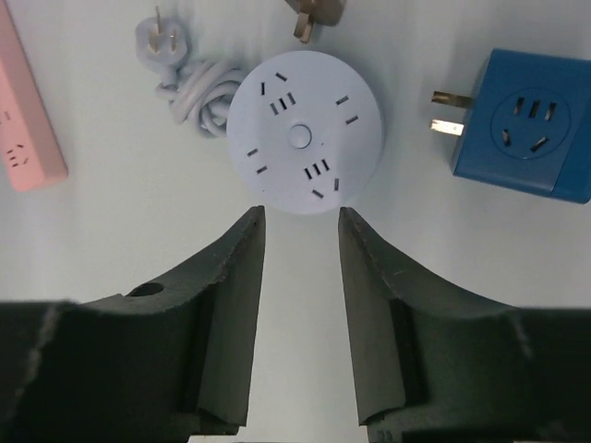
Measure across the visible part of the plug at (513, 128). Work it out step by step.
Real size ≈ 5.7 cm
Edges: (506, 187), (524, 52)
Apparent size = √((524 − 506)² + (187 − 52)²) = 136 px
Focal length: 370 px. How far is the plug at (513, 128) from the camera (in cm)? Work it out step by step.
Distance = focal length × real size ÷ apparent size = 370 × 5.7 ÷ 136 = 15.5 cm
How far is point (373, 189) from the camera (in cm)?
24.9
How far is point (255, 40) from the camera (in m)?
0.27
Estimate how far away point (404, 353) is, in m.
0.07
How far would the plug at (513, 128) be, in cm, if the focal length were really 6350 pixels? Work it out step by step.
Distance = focal length × real size ÷ apparent size = 6350 × 5.7 ÷ 136 = 266.1 cm
